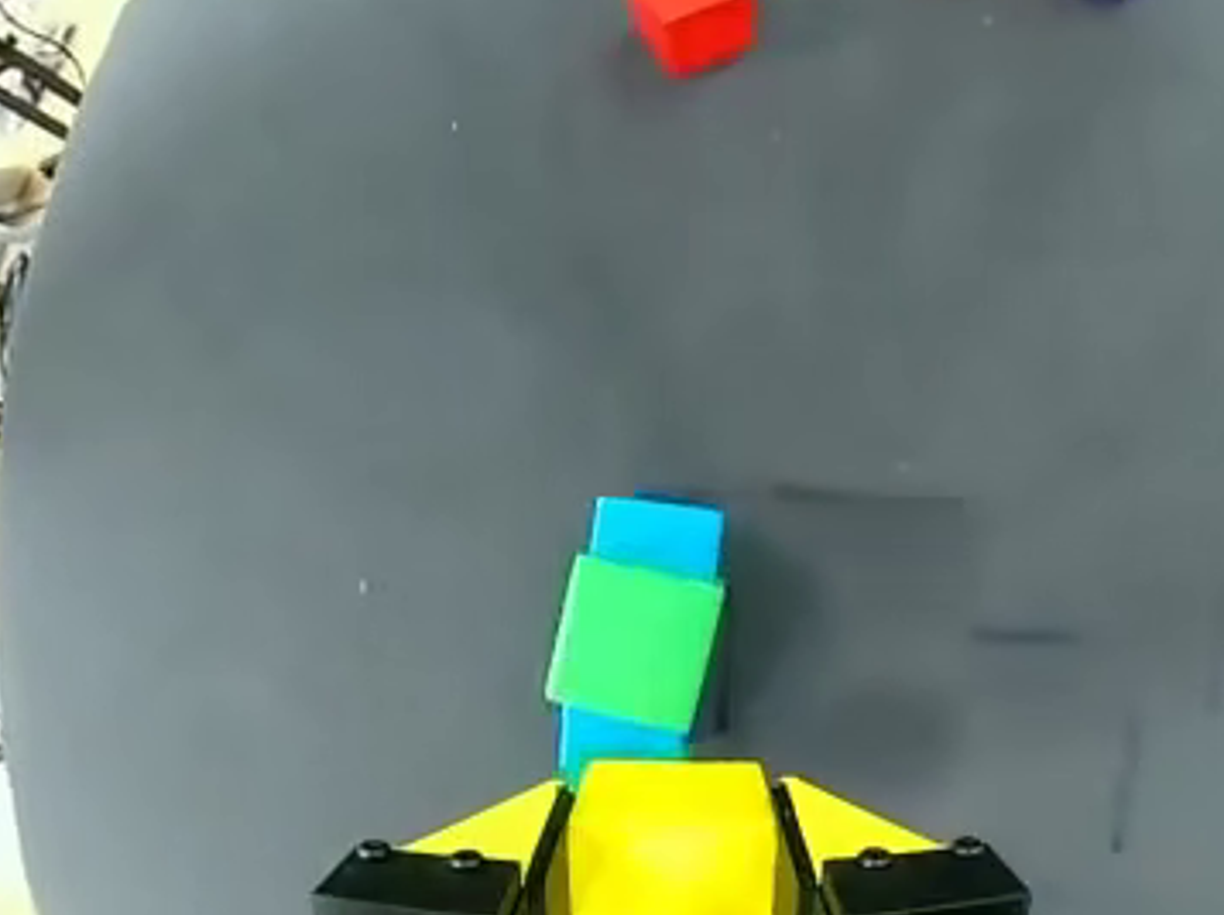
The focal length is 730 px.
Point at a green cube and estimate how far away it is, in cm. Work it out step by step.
Location: (632, 645)
Opposite edges: (561, 626), (709, 659)
Span in pixels = sqrt((709 - 561)**2 + (659 - 626)**2) = 152 px
Real span ~ 2.9 cm
Depth = focal length * real span / span in pixels = 730 * 2.9 / 152 = 13.9 cm
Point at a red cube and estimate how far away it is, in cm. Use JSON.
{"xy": [694, 1], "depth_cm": 16.9}
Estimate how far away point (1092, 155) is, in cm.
19.1
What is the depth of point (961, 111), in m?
0.194
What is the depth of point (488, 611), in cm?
20.0
